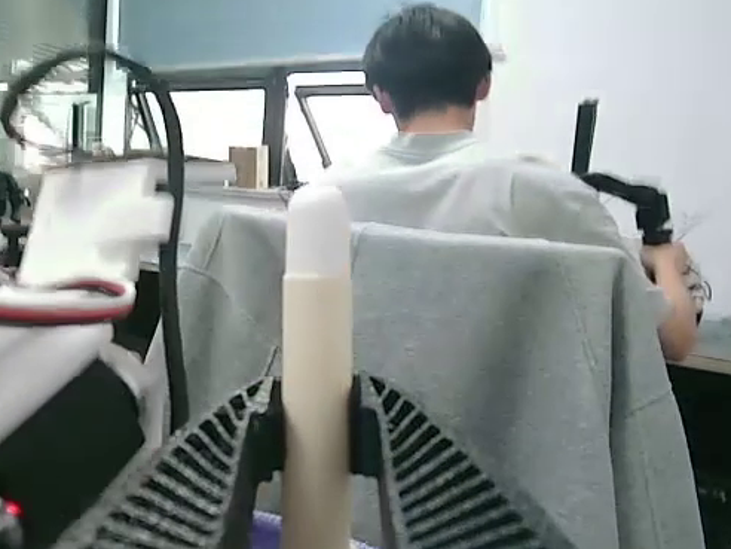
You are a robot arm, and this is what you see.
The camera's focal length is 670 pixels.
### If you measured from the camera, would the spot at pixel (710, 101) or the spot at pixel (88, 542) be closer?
the spot at pixel (88, 542)

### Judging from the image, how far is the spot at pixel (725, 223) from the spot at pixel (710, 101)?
25.9 centimeters

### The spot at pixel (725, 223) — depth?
142.0 centimeters

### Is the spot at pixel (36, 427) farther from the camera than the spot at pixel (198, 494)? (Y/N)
Y

